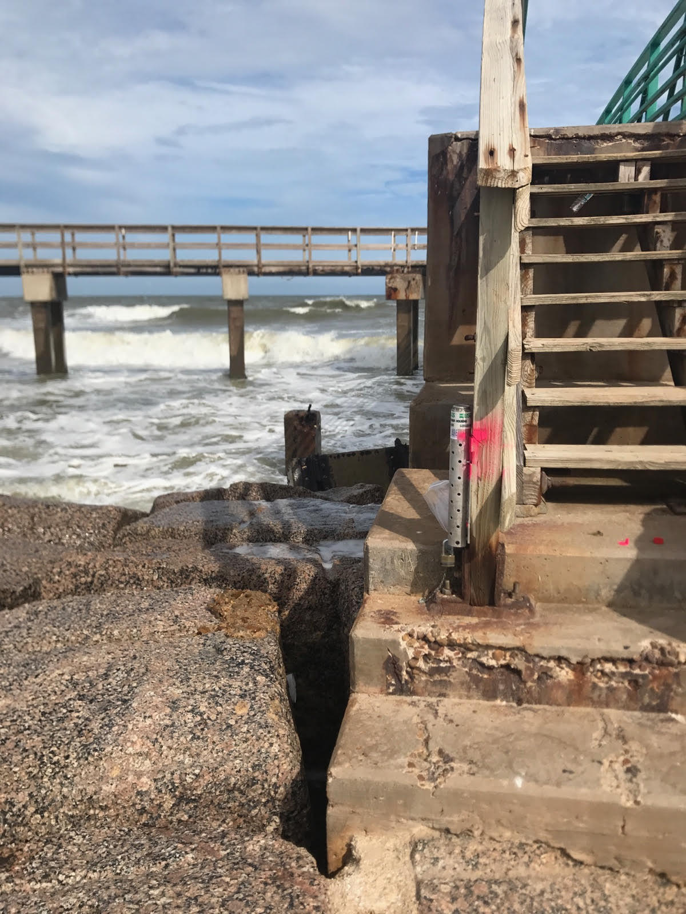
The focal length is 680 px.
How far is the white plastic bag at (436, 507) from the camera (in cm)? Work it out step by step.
Endpoints: (446, 479), (446, 532)
Actual size ≈ 19.0 cm
Apparent size = 532 - 479 = 53 px
Depth = focal length · actual size / apparent size = 680 · 19.0 / 53 = 243.8 cm
